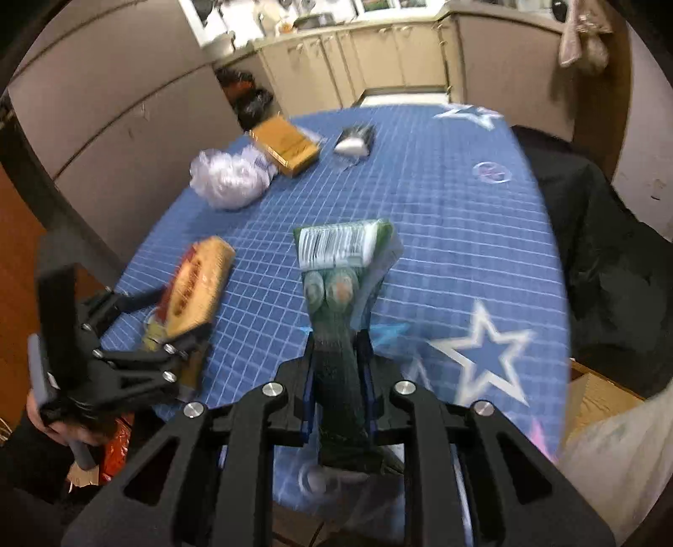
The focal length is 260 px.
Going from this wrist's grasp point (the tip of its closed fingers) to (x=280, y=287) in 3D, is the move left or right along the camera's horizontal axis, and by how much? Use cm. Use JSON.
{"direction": "left", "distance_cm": 5.2}

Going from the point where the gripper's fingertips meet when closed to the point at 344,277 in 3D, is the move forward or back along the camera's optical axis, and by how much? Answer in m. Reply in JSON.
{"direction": "back", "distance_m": 0.032}

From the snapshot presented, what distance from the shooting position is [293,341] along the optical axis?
0.603 ft

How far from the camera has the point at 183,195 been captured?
42.8 centimetres

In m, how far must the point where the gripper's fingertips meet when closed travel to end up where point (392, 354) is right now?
0.047

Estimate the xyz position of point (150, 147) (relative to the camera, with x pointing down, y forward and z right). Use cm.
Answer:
(-32.8, 45.7, -47.4)

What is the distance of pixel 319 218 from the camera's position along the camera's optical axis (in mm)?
257

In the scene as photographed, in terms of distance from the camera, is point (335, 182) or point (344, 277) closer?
point (344, 277)

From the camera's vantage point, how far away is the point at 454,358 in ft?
0.477

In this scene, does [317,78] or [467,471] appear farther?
[317,78]

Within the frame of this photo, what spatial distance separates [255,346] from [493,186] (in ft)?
0.894

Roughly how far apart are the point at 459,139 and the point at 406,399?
1.139ft

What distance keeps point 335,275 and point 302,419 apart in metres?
0.053

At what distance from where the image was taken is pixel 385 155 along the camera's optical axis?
0.300 m

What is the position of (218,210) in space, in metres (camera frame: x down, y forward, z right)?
(-0.096, 0.334, -0.172)

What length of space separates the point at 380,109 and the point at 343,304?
0.461 m

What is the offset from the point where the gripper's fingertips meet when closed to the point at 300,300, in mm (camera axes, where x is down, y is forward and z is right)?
(-18, 74, -31)

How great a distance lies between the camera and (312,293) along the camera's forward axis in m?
0.097

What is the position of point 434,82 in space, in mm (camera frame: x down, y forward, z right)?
(-1785, 1748, 872)

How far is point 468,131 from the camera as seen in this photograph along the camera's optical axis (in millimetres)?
299

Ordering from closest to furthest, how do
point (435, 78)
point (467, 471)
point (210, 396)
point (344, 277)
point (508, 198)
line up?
point (467, 471)
point (344, 277)
point (210, 396)
point (508, 198)
point (435, 78)

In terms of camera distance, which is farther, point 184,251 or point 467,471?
point 184,251

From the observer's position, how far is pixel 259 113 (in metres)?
0.957

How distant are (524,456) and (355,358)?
0.217 ft

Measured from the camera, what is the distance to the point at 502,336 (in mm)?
142

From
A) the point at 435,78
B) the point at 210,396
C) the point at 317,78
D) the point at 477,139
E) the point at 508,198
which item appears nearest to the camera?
the point at 210,396

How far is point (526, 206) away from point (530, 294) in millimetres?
102
